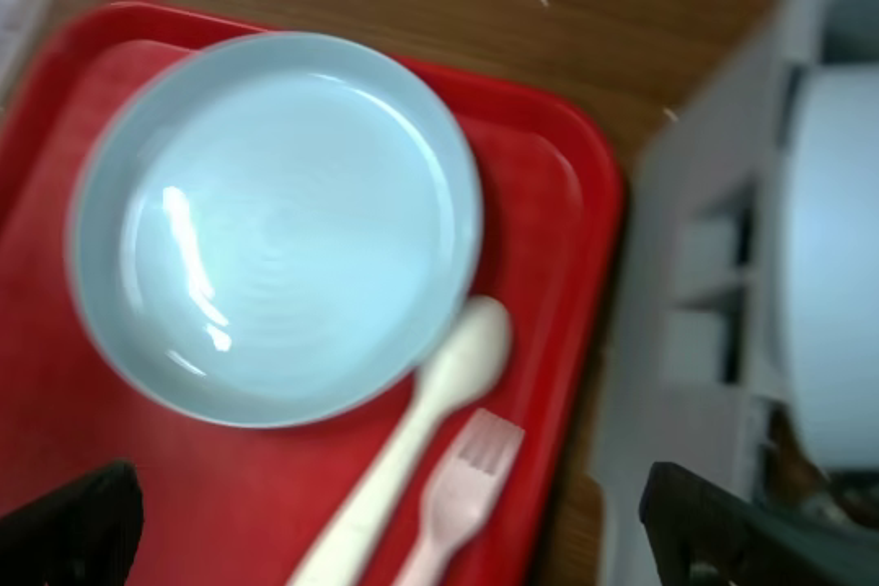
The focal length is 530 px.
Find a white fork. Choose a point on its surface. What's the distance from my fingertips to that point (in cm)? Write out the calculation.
Where the fingertips would meet: pixel (392, 486), depth: about 9.5 cm
White fork: pixel (468, 479), depth: about 21.2 cm
Forward = object depth - fingertip depth = 21.2 - 9.5 = 11.7 cm
Right of the fingertips: about 3.1 cm
Down from the fingertips: about 4.0 cm
Straight-line distance = sqrt(forward^2 + right^2 + down^2) = sqrt(11.7^2 + 3.1^2 + 4.0^2) = 12.7 cm
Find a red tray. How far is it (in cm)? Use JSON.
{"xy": [8, 410], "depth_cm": 24.5}
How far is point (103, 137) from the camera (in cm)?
27.5
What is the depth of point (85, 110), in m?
0.28
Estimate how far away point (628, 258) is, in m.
0.23
